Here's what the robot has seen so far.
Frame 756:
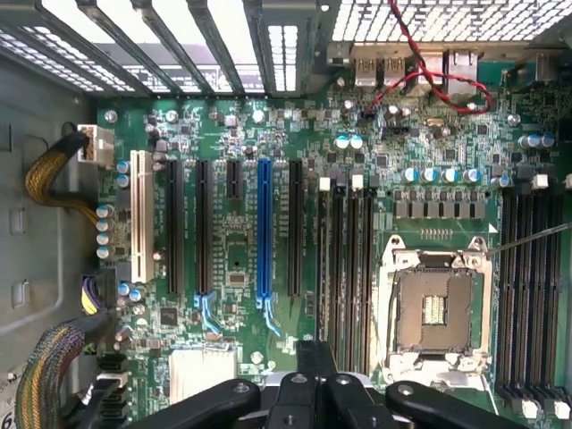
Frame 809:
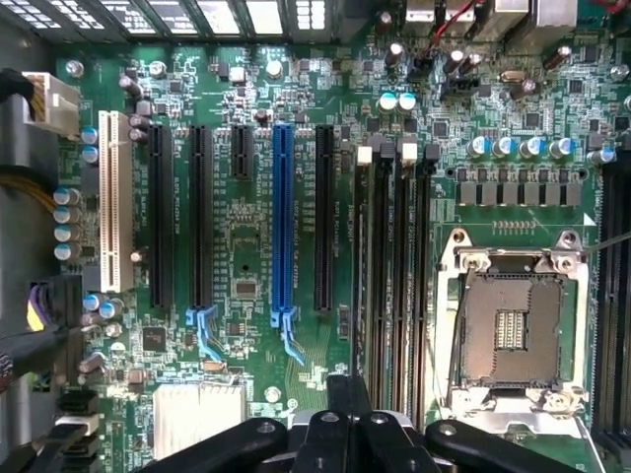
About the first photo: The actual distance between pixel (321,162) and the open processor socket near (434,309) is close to 0.128 m.
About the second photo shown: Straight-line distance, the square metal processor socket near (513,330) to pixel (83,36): 0.261 m.
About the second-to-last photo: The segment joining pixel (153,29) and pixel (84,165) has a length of 0.126 m.
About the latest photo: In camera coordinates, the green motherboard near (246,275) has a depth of 0.200 m.
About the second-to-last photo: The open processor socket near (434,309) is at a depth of 0.241 m.
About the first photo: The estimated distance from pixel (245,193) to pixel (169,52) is 0.101 m.
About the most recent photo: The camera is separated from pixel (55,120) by 0.177 m.
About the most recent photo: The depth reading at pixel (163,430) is 0.194 m.
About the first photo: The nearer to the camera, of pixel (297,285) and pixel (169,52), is pixel (169,52).
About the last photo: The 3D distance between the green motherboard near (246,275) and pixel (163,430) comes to 0.088 m.
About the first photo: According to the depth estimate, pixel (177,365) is 0.238 m from the camera.
